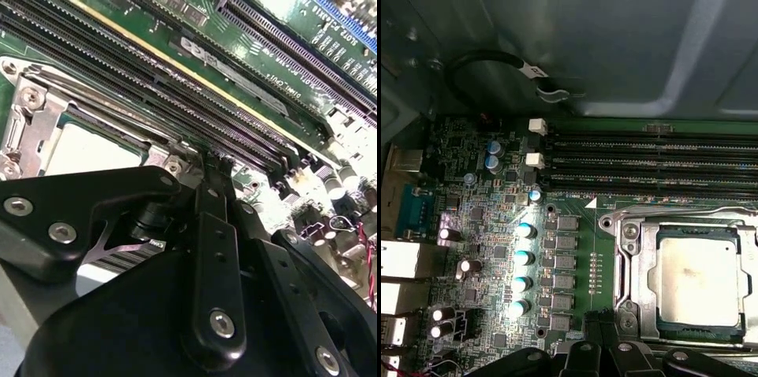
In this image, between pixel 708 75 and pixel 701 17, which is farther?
pixel 708 75

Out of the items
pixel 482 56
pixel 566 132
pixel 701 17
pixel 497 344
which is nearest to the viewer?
pixel 701 17

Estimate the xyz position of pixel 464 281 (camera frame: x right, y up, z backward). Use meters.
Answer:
(-0.058, -0.051, -0.173)

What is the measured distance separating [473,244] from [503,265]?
22 mm

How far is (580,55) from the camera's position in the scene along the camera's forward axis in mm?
143

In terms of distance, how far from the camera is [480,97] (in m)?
0.17

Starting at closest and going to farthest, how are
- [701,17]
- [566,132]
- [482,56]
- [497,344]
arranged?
[701,17]
[482,56]
[497,344]
[566,132]

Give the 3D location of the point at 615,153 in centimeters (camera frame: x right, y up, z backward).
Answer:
(2.7, 2.0, -18.0)

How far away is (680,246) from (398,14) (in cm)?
16.0

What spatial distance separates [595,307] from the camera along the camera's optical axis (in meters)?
0.16

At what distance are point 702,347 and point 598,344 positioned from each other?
0.237 ft

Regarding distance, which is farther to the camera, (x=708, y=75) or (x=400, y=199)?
(x=400, y=199)

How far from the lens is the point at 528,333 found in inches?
6.44

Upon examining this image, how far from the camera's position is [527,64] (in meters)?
0.15

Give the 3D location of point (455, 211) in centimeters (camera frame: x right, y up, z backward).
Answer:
(-6.6, -1.3, -18.3)

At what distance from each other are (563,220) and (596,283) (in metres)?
0.04

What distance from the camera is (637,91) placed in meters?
0.17

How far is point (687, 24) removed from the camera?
0.12 m

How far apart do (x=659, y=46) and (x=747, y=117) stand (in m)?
0.08

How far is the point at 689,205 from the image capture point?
6.68 inches

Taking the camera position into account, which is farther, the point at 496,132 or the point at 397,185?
the point at 496,132

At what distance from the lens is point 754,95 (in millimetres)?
157

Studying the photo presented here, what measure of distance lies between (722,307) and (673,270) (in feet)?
0.09
